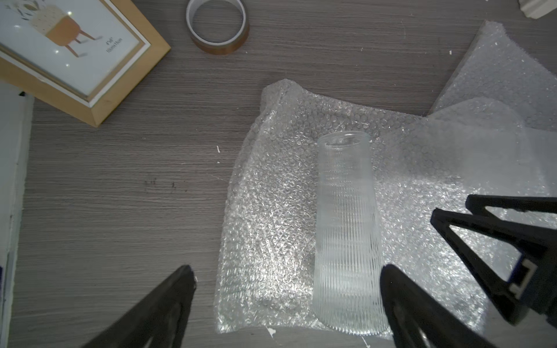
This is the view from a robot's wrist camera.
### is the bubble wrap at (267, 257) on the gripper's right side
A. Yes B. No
B.

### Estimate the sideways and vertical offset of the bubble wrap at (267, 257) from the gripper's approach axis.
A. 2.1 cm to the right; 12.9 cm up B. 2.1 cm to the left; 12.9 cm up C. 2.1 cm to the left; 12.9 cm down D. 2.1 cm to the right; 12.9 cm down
C.

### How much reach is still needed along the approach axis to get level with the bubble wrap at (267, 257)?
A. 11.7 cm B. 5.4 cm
A.

